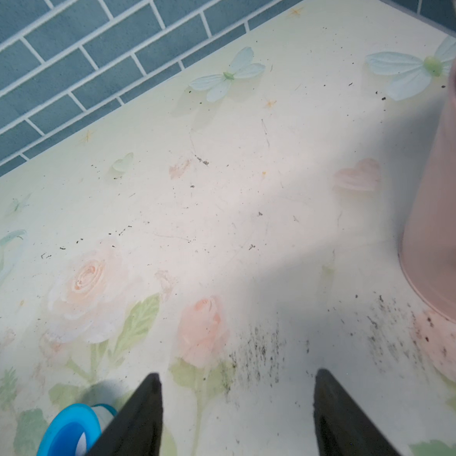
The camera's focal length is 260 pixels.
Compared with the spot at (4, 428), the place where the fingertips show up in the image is higher.
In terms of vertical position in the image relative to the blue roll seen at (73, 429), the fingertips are further up.
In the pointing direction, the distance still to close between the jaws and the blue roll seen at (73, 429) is 4.4 centimetres.
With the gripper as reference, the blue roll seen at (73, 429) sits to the left.
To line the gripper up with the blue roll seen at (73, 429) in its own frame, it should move 11.4 centimetres to the left and 11.3 centimetres down.
